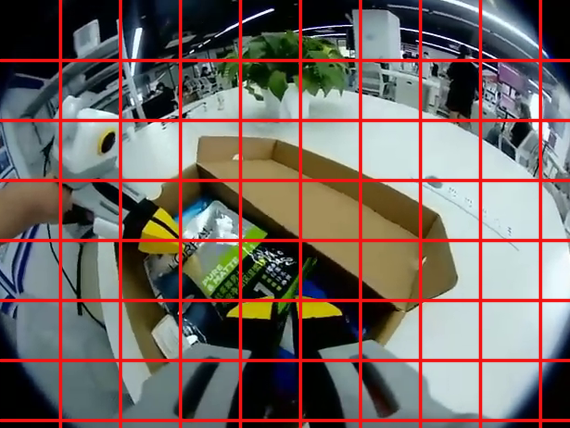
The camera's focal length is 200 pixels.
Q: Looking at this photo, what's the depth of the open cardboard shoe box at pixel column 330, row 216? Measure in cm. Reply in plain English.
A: Depth: 19.5 cm.
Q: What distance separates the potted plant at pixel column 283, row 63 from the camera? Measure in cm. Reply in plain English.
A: 39.0 cm.
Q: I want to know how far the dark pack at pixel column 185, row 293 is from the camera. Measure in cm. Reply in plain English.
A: Estimated at 14.8 cm.
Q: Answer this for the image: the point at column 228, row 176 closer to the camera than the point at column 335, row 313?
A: no
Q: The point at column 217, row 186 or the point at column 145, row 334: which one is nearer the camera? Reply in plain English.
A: It looks like the point at column 145, row 334 is nearer.
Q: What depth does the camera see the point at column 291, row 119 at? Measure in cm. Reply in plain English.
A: Somewhere near 55.2 cm.
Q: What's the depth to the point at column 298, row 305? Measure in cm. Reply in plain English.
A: I'd estimate 9.6 cm.
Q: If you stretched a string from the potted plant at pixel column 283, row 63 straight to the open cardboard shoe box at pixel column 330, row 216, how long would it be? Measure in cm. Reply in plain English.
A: roughly 43.6 cm
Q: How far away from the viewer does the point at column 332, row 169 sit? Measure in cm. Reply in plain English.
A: 28.0 cm.
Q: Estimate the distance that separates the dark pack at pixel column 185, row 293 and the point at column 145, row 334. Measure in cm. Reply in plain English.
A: approx 5.7 cm
